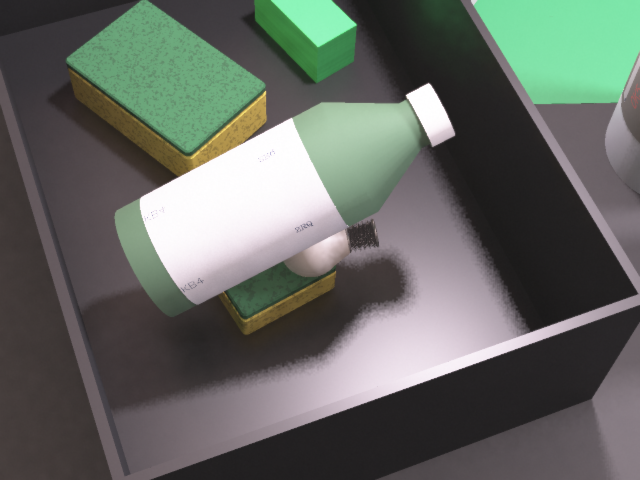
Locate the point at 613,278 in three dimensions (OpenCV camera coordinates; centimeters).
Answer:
(14.4, 1.9, 52.7)

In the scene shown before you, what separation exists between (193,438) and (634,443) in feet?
0.80

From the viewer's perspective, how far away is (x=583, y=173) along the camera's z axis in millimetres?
689

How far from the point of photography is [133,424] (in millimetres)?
591

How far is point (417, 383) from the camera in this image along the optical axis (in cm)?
48.1

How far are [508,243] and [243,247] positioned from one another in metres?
0.18

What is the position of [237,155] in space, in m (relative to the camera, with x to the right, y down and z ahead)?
(-0.042, -0.043, 0.546)

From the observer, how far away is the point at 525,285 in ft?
2.09

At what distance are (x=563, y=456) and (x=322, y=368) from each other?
5.56 inches

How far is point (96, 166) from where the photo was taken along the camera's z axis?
0.68 m

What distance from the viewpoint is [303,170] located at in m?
0.53

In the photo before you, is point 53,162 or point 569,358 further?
point 53,162

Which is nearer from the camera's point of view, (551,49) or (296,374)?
(296,374)

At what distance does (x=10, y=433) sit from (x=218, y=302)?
5.37 inches

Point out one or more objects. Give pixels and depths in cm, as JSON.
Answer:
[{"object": "bottle", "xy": [274, 196], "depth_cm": 53.2}]

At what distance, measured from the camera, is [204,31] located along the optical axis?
73.8 cm

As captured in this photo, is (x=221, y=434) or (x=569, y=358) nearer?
(x=569, y=358)

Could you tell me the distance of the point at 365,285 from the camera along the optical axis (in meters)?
0.64
